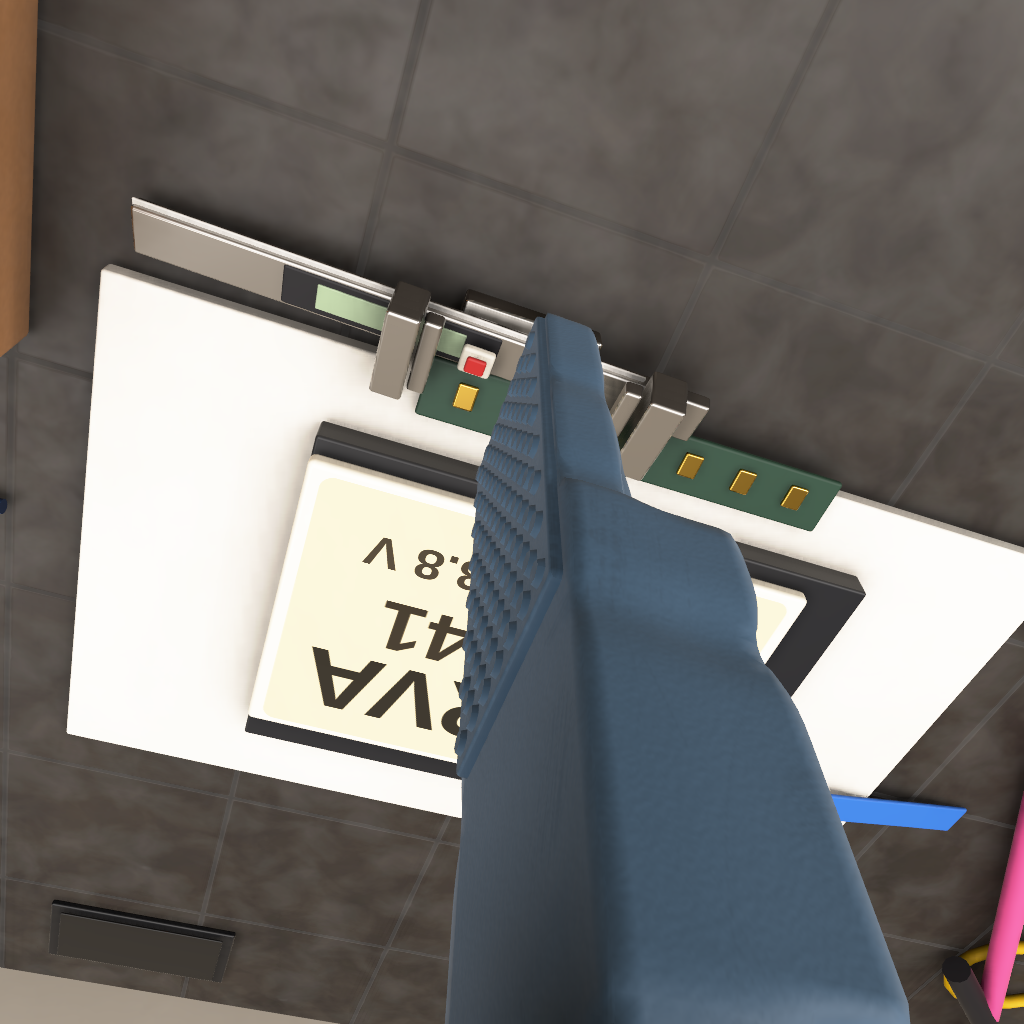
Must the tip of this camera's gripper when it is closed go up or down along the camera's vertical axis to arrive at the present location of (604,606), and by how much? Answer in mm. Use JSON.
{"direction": "down", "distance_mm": 28}

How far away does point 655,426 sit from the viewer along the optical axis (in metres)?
0.45

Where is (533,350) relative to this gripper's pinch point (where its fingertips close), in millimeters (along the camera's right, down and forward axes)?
(5, -5, -15)

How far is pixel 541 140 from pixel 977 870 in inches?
28.96

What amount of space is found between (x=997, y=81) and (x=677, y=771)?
1.577ft

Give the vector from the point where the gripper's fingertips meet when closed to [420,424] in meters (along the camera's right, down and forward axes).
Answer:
(-0.052, -0.032, 0.364)

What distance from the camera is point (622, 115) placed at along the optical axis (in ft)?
1.40

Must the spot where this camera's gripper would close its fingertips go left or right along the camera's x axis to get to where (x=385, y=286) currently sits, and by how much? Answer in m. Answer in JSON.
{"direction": "left", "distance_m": 0.064}

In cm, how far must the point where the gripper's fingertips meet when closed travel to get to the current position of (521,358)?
1.1

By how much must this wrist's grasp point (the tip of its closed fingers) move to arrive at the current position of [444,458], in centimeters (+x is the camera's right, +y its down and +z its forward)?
(-3.9, -1.3, 37.2)

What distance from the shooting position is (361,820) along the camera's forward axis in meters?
0.74

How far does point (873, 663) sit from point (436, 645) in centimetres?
31.2

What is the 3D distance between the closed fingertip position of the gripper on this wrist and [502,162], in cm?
33.7

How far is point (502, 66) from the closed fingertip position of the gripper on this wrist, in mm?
335

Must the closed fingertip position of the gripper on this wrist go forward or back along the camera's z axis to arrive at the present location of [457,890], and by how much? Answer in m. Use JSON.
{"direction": "back", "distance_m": 0.058}

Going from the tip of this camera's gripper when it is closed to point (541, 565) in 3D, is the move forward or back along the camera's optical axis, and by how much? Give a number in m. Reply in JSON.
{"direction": "back", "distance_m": 0.061}

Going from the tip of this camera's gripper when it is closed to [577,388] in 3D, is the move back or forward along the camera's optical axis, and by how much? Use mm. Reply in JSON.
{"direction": "back", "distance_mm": 29}

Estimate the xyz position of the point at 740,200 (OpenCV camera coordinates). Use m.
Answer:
(0.120, -0.163, 0.450)

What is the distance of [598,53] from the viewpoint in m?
0.41

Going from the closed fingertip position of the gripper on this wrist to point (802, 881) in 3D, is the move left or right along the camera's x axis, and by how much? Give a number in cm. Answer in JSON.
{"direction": "right", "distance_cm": 2.1}
